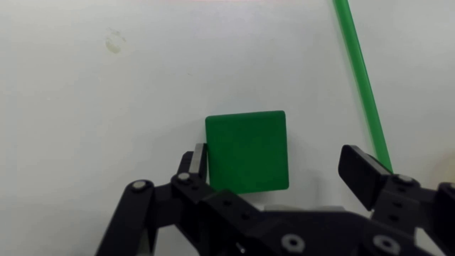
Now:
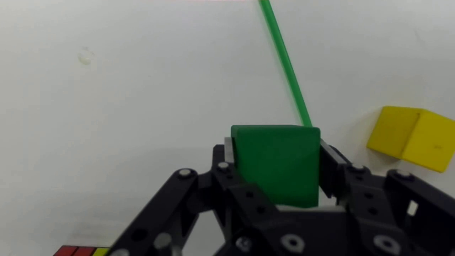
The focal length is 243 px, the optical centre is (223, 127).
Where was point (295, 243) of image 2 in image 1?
on the gripper
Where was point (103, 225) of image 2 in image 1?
out of view
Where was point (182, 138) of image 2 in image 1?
hidden
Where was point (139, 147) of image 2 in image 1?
[164, 161]
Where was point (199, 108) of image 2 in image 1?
hidden
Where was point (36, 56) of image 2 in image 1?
[56, 36]
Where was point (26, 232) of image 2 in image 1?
out of view
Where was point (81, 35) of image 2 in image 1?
[114, 16]
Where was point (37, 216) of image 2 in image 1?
[23, 235]
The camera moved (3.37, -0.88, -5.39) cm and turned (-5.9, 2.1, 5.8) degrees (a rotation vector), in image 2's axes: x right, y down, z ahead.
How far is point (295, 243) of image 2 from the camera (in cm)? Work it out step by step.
In image 1: it moves with the camera, so can't triangulate
Estimated depth ≈ 7.1 cm
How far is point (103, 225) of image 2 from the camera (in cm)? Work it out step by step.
In image 1: out of view, so can't triangulate
Estimated depth ≈ 26.0 cm
